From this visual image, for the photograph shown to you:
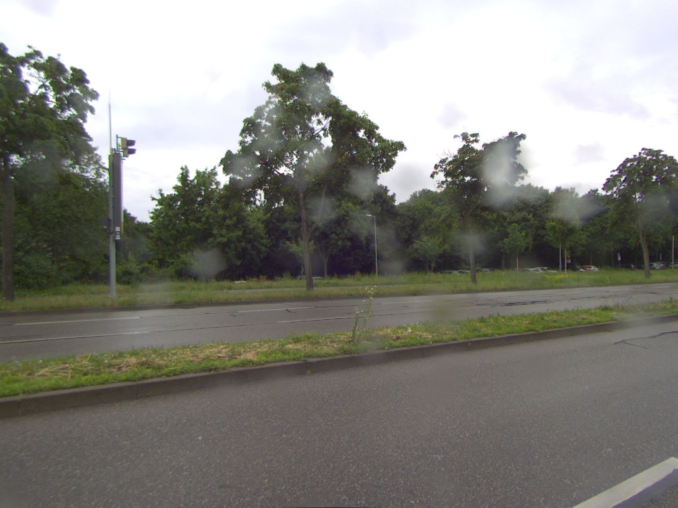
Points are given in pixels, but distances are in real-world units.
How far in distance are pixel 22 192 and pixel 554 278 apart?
32662 millimetres

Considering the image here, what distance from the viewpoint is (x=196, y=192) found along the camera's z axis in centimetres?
3765

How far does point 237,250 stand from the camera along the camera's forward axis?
40.5 metres

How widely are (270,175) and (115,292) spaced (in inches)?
355

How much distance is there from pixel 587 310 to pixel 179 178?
33.4 meters

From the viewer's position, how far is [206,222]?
116ft

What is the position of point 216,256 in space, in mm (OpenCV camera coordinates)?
(-11709, 223, 39729)

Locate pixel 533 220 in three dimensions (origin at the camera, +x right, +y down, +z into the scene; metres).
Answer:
(31.08, -5.19, 67.25)

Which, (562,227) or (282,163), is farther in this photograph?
(562,227)

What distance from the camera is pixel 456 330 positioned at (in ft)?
23.7

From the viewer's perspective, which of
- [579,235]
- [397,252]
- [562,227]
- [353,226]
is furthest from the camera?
[579,235]

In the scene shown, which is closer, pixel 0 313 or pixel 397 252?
pixel 0 313

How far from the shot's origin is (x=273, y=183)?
922 inches

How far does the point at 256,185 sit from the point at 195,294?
6852 mm

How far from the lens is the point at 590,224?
7019 centimetres

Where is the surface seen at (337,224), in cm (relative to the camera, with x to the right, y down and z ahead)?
(-16, -284, 4150)

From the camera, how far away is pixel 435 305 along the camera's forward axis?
14.0m

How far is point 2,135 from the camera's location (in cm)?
1360

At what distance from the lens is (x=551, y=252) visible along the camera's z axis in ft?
224

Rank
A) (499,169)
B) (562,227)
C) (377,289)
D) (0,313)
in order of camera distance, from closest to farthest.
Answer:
1. (0,313)
2. (377,289)
3. (499,169)
4. (562,227)

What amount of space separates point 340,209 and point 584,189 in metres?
52.8

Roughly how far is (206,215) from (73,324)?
86.0ft

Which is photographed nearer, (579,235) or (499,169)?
(499,169)
